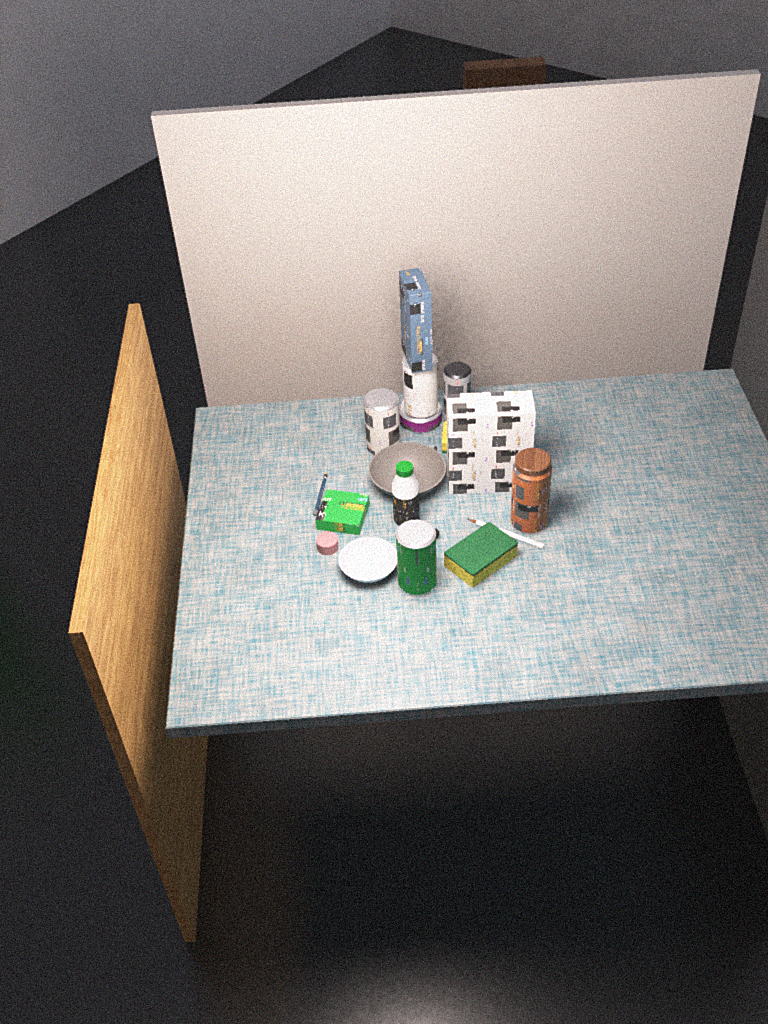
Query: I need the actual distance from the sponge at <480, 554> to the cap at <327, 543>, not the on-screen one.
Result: Best guess: 27 centimetres.
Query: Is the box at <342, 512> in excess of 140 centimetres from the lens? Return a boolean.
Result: True
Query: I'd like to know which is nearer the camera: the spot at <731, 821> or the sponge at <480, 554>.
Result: The sponge at <480, 554> sits closer.
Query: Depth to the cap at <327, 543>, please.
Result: Somewhere near 194 centimetres.
